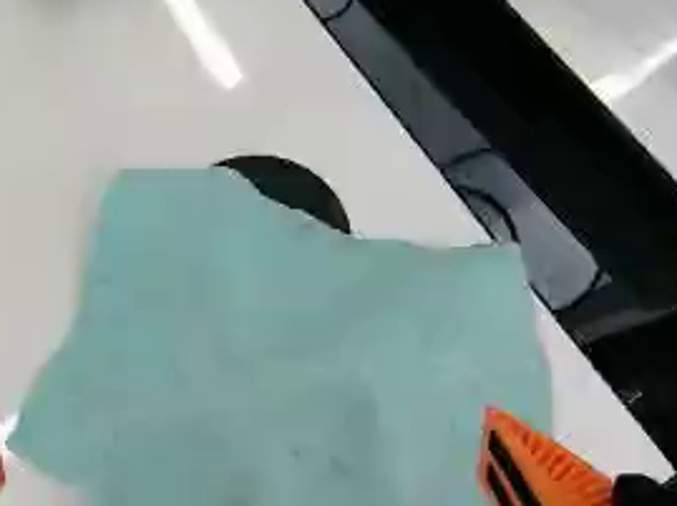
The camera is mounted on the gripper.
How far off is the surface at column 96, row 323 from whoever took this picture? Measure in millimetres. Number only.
242

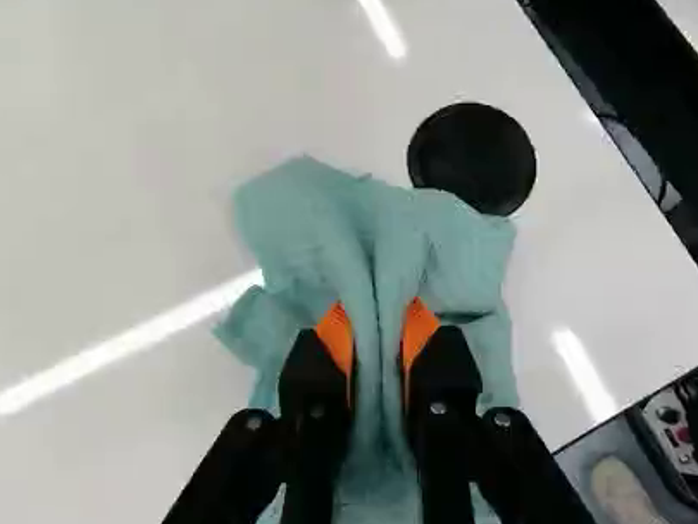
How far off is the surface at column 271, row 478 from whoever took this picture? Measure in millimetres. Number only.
125

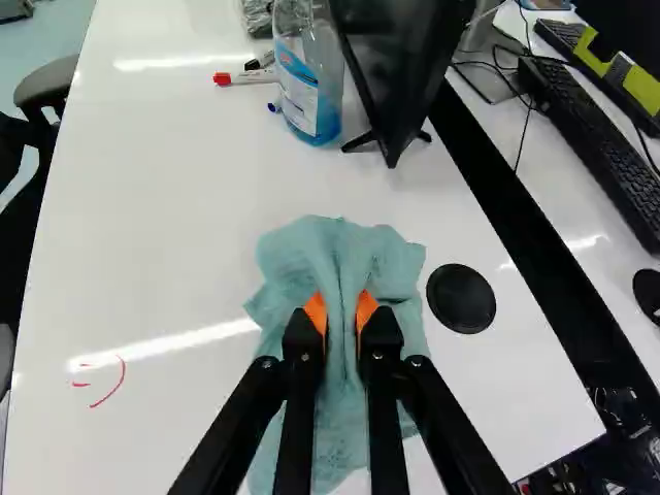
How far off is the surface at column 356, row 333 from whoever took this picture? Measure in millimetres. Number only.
129

